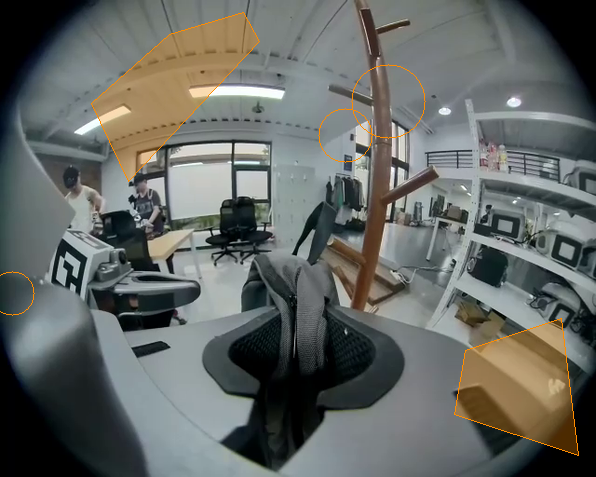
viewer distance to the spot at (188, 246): 9.4 feet.
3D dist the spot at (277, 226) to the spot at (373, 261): 9.6 feet.
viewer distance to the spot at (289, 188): 9.6 feet.
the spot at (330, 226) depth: 0.5 feet.
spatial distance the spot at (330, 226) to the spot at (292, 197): 9.9 feet.
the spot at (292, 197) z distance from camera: 9.9 feet.
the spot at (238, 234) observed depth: 7.9 feet.
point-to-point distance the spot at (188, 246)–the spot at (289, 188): 9.1 feet.
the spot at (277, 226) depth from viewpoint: 10.0 feet.
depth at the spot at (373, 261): 0.8 feet.
